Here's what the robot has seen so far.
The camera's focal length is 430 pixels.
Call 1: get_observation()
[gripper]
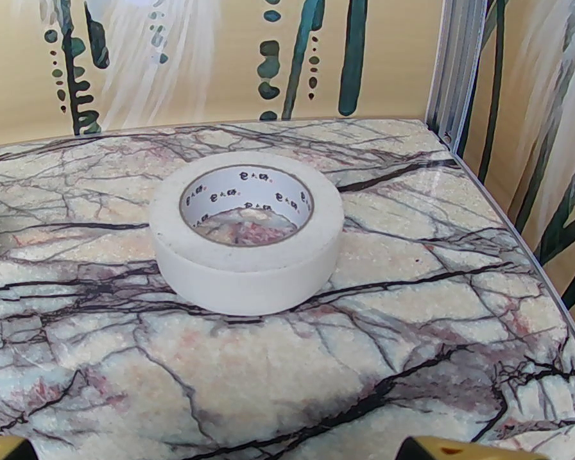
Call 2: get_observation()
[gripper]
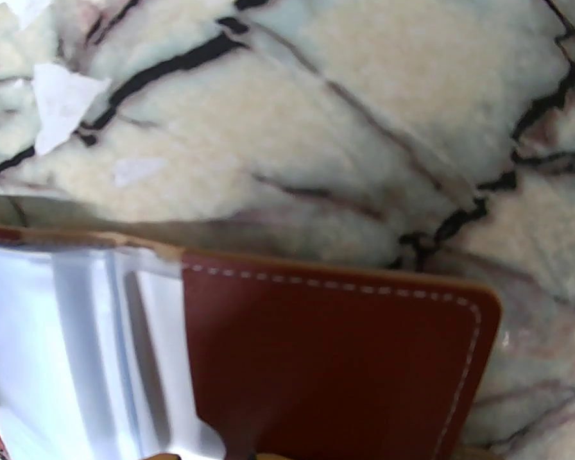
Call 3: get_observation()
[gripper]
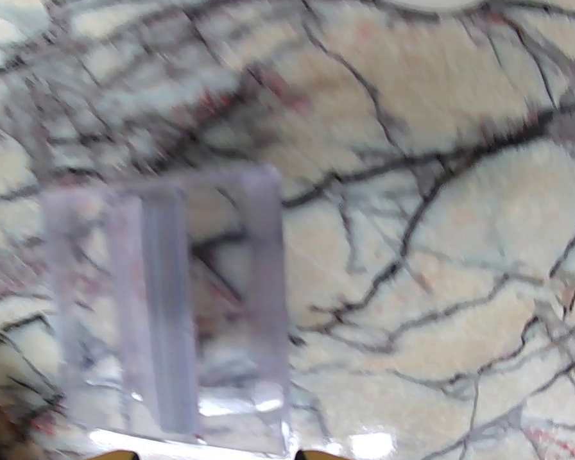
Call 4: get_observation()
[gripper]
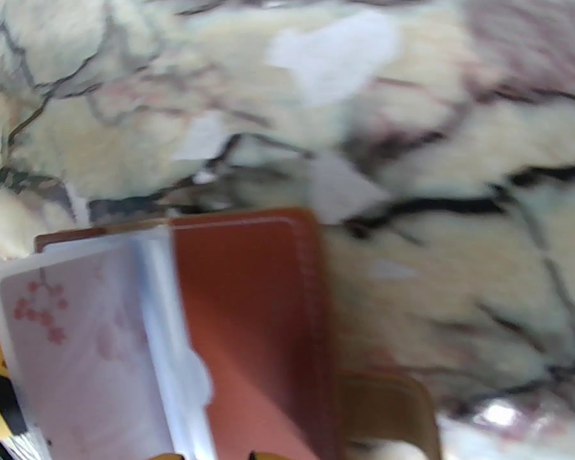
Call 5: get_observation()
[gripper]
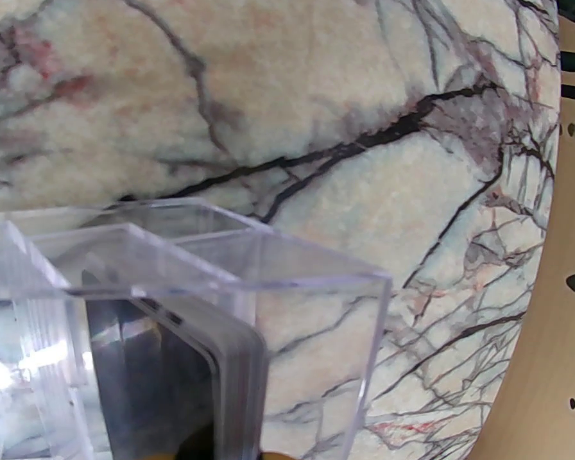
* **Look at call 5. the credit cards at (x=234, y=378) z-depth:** 7.4 centimeters.
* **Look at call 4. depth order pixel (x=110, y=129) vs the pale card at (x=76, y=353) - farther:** Pixel (x=110, y=129).
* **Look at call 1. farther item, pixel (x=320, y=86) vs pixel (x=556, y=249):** Pixel (x=320, y=86).
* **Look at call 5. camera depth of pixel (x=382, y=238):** 17.8 centimeters.
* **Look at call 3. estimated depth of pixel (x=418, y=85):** 19.4 centimeters.
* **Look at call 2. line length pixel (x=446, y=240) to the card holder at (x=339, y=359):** 2.8 centimeters.
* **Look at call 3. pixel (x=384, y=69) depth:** 19.4 centimeters.
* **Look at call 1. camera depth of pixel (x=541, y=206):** 34.8 centimeters.
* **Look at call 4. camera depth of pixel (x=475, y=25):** 8.7 centimeters.
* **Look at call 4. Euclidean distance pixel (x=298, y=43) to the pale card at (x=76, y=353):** 10.7 centimeters.
